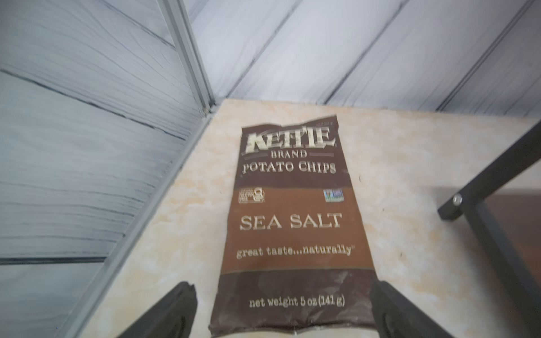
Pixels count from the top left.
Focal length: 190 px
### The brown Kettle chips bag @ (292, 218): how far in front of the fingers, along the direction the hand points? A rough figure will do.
107 millimetres

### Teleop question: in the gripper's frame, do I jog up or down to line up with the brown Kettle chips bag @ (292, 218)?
down

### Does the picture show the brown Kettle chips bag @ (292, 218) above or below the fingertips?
above

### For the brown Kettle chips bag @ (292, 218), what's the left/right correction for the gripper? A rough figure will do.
right: 20 millimetres

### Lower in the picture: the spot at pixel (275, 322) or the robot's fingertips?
the spot at pixel (275, 322)

